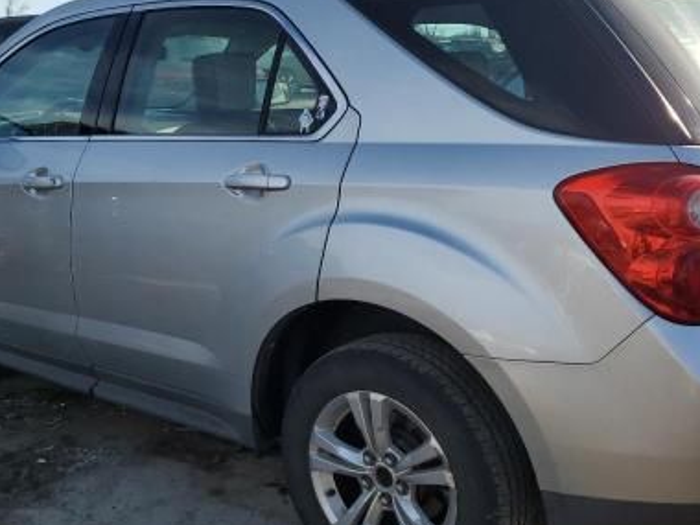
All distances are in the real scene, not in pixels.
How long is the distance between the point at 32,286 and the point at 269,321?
4.19ft

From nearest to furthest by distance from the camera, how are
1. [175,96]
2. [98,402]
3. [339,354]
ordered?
1. [339,354]
2. [175,96]
3. [98,402]

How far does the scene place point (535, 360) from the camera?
7.29 ft

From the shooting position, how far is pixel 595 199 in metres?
2.16

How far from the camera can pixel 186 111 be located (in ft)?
10.3

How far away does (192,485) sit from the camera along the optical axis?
347 cm

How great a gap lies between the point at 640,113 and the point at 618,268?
1.21ft

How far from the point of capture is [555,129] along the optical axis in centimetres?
227

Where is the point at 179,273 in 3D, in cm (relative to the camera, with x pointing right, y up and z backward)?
(-54, -4, -302)

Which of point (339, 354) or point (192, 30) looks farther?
point (192, 30)

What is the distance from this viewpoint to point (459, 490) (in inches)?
94.6

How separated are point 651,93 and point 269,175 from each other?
1079mm

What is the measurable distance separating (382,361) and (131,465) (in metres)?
1.56

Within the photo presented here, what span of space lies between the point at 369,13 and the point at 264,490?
1.74 m

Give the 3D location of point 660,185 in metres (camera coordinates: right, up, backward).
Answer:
(0.69, 0.17, -2.11)

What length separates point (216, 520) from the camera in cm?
321

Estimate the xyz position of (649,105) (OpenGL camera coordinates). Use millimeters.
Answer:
(690, 361, -2194)

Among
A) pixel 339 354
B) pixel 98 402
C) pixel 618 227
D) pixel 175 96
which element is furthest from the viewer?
pixel 98 402

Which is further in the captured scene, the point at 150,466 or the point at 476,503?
the point at 150,466

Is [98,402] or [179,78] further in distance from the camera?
[98,402]

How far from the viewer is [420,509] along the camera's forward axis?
8.51ft

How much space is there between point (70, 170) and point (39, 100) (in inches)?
19.2

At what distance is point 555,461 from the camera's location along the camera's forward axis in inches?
89.1
